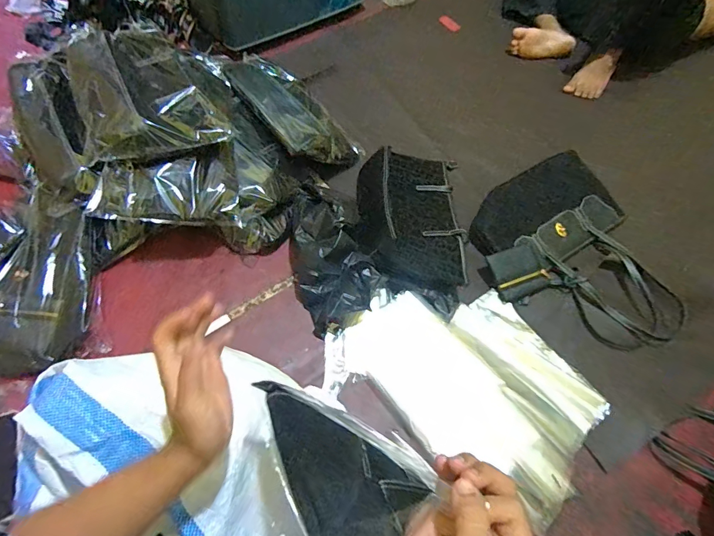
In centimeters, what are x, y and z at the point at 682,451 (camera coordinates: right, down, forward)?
(62.9, 35.5, 83.8)

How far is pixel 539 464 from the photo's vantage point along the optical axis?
2.478 ft

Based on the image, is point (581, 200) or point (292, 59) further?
point (292, 59)

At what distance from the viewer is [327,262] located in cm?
79.2

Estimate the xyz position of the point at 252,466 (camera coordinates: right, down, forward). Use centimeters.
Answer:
(-13.3, 25.0, 50.5)

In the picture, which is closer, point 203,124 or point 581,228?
point 203,124

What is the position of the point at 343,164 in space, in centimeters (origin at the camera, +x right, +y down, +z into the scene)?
(-3.7, -25.9, 101.5)

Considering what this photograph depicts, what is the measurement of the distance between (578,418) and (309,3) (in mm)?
1376

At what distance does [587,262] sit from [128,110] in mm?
1027

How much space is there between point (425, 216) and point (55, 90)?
0.83 metres

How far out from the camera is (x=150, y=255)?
83.5 cm

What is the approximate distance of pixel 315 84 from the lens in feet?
3.86

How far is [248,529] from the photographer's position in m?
0.49

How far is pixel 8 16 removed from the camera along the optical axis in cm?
128.6

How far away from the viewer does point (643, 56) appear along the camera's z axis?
1477 mm

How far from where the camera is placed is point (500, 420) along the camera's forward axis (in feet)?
2.58

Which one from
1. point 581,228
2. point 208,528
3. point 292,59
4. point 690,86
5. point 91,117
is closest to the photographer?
point 208,528

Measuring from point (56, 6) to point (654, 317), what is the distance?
190.1 cm

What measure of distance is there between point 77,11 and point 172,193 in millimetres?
799

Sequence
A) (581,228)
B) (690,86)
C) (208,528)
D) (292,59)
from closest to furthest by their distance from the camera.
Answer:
(208,528), (581,228), (292,59), (690,86)

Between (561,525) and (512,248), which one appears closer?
(561,525)

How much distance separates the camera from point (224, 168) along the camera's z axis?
0.81 metres

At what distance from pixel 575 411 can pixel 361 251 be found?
20.58 inches
